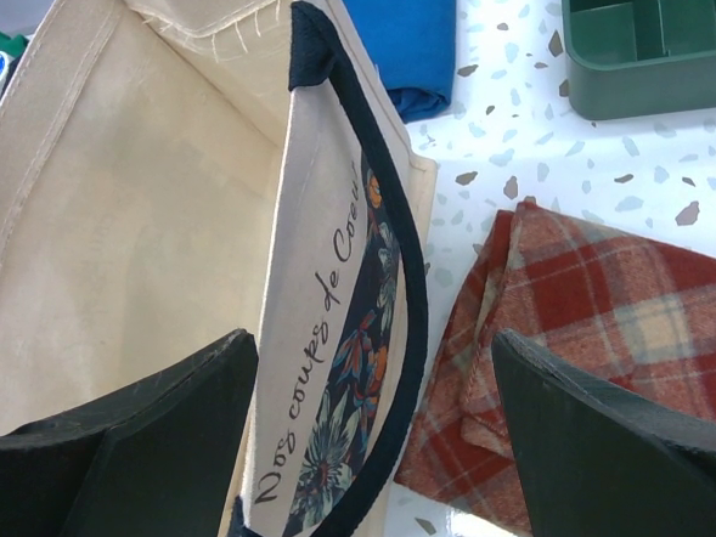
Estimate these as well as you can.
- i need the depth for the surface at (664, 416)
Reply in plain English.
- Maybe 77 mm.
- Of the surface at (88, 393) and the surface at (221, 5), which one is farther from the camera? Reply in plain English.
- It's the surface at (88, 393).
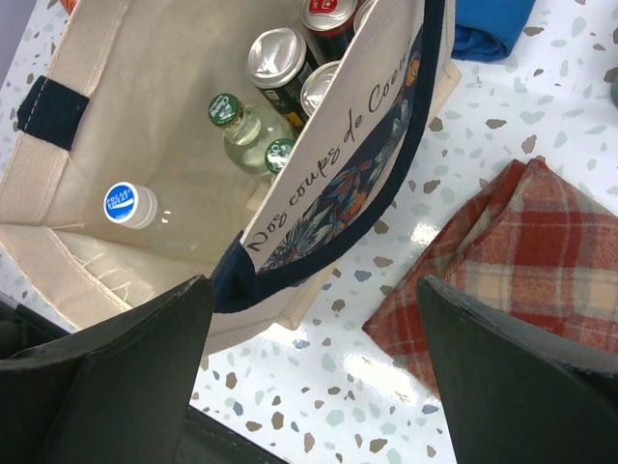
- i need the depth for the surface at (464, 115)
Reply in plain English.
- Maybe 408 mm.
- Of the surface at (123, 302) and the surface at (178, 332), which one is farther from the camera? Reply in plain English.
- It's the surface at (123, 302).
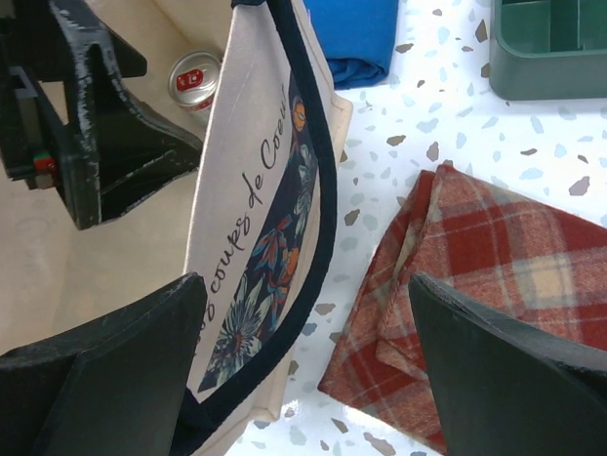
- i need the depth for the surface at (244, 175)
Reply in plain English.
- Maybe 178 mm.
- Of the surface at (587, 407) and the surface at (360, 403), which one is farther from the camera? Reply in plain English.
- It's the surface at (360, 403).
